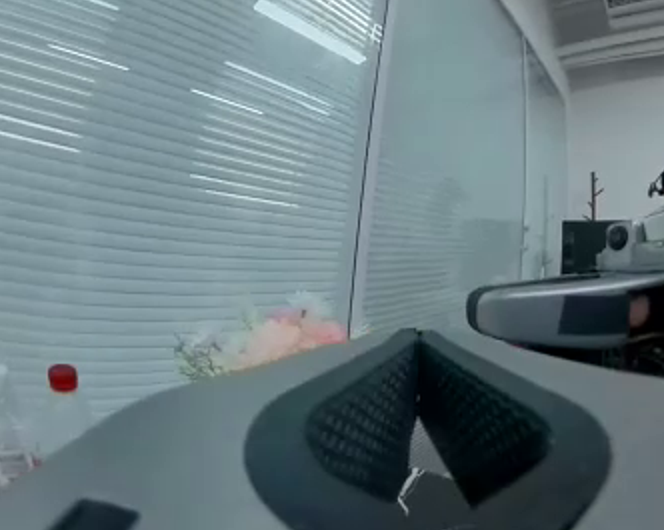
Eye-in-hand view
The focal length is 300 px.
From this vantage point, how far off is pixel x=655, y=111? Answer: Maybe 1.25 m.
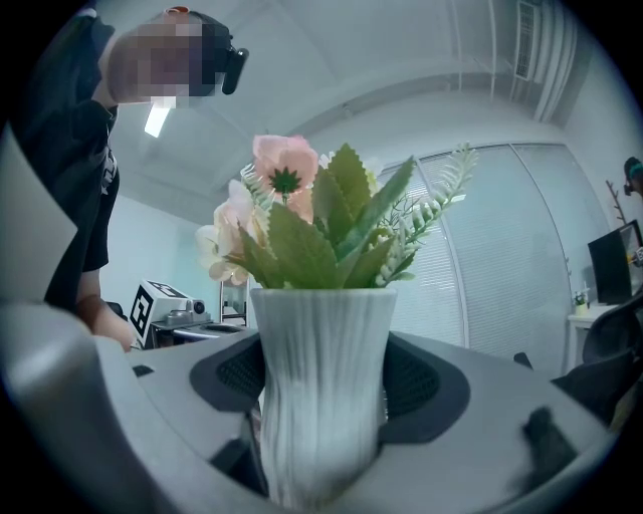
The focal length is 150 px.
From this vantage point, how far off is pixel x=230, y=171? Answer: Maybe 2.27 m.
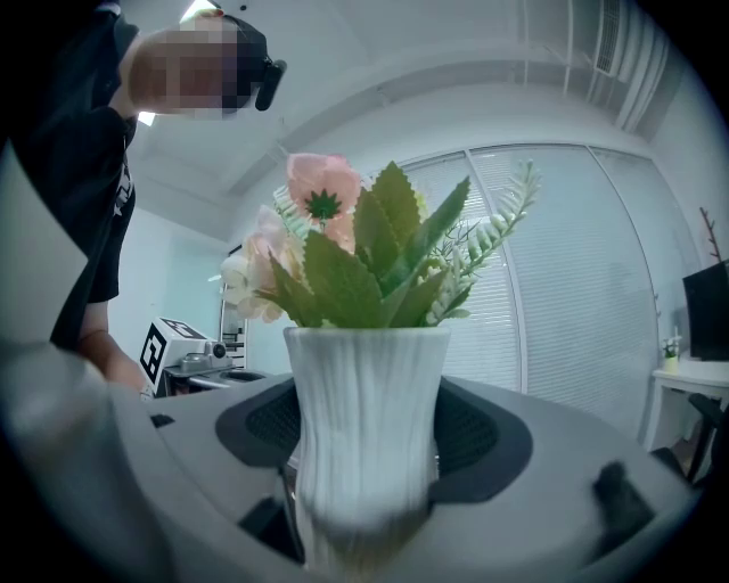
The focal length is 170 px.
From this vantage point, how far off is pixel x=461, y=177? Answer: Maybe 0.92 m.
